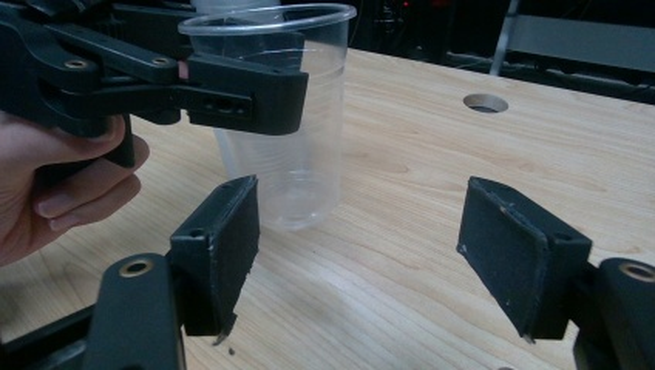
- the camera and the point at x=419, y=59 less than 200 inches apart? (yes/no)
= yes
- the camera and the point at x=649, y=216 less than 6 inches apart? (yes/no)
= no
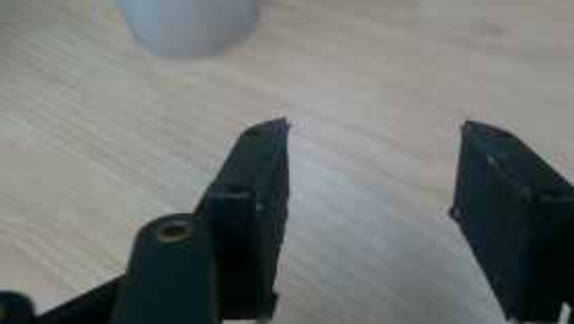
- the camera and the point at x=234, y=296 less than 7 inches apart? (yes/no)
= yes
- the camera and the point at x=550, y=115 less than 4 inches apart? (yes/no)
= no
